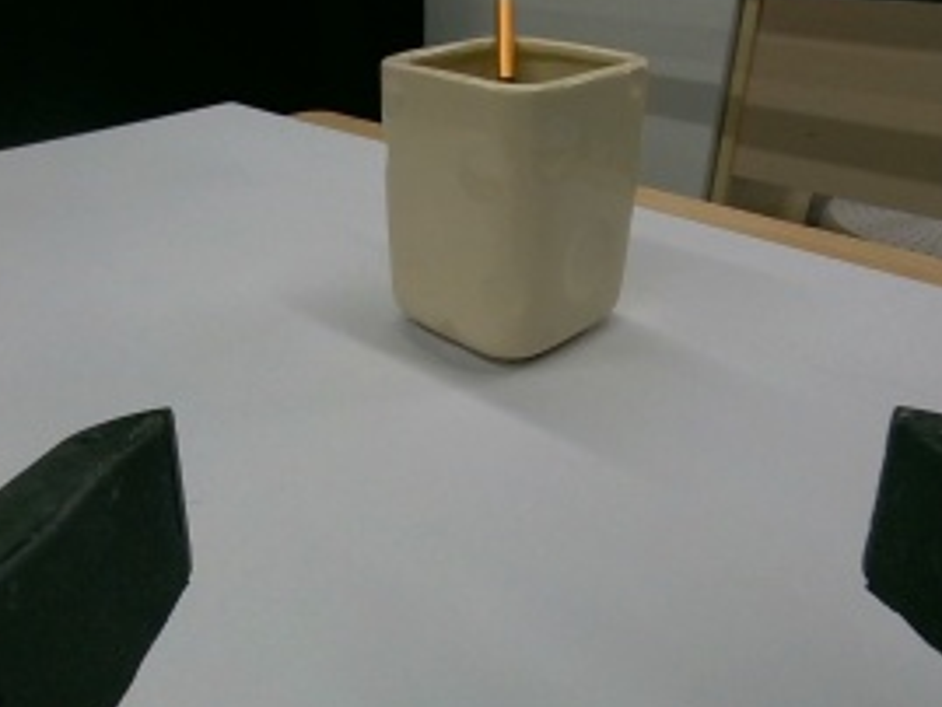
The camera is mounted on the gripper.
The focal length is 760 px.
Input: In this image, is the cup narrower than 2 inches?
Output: no
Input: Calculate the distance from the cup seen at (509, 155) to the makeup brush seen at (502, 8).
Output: 3.4 inches
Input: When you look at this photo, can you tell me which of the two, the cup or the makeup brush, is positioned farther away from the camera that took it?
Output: the makeup brush
